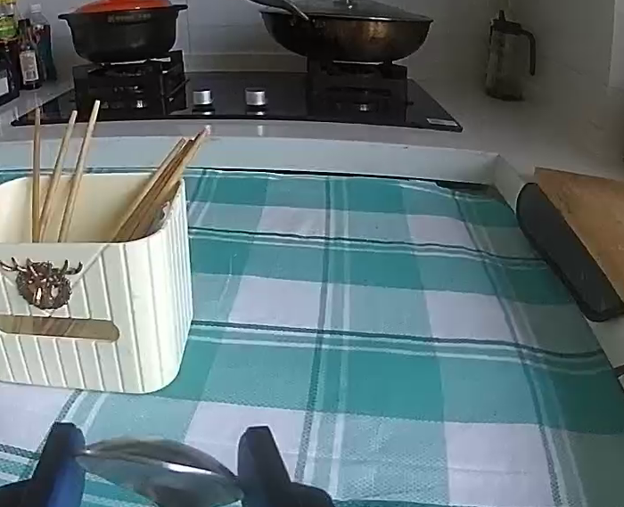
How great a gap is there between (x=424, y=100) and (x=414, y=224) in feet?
1.44

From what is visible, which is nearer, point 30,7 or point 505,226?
point 505,226

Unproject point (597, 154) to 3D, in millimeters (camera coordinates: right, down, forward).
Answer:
(490, -166, 822)

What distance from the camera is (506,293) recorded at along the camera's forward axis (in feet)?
1.75

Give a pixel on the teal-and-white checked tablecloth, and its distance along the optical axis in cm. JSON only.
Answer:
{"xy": [390, 388], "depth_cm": 40.2}

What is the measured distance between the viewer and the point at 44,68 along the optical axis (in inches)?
45.51

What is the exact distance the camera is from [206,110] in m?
0.86

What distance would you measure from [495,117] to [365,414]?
29.43 inches

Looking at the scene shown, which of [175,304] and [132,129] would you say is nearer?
[175,304]

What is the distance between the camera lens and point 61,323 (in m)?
0.34

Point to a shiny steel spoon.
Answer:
(168, 474)

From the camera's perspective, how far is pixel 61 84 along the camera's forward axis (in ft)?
3.85

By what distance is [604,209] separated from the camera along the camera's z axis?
545 mm

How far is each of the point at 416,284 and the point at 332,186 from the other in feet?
0.80

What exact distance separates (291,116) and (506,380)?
55.6 cm

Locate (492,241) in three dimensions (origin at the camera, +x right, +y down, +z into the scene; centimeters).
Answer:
(22.0, -1.6, 63.7)

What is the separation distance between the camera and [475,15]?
1.19 m

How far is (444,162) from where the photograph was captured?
76.3 centimetres

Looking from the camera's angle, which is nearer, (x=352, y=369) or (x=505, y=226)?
(x=352, y=369)
